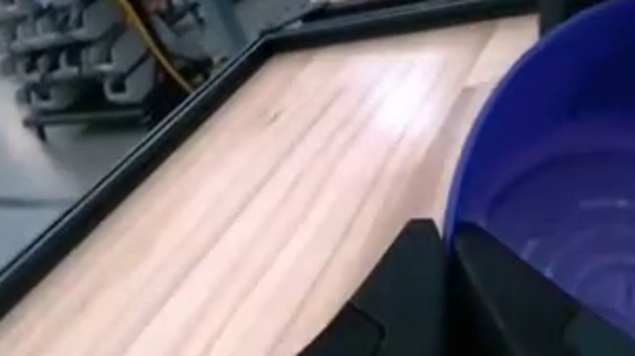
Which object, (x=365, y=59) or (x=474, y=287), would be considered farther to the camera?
(x=365, y=59)

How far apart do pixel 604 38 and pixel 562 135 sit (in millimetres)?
21

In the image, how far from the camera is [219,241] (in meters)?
0.460

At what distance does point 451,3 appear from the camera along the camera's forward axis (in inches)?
24.42

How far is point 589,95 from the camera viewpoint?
0.434 feet

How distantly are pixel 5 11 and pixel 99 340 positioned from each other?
3.723 m

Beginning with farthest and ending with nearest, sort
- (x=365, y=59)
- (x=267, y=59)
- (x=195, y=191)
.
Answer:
1. (x=267, y=59)
2. (x=365, y=59)
3. (x=195, y=191)

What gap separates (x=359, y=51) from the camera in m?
0.655

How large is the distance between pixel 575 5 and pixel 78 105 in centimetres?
406.4

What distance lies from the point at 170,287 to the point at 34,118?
4.048 meters

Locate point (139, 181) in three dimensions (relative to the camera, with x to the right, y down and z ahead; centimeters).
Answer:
(-14.8, 0.2, 59.0)

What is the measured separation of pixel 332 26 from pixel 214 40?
320.3 centimetres

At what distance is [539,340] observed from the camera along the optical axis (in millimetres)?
66

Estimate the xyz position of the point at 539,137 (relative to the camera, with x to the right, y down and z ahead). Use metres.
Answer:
(0.045, -0.008, 0.134)

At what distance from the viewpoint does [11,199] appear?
3528 millimetres

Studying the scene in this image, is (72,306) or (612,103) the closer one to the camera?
(612,103)

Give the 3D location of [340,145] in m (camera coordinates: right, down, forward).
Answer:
(0.019, -0.025, 0.510)

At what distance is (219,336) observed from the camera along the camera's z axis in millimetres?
376

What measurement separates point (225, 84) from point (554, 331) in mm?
642

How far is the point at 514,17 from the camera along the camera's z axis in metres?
0.586

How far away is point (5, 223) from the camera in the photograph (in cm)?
333.0

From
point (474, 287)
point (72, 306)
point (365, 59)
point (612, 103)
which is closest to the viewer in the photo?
point (474, 287)

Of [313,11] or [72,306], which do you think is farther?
[313,11]
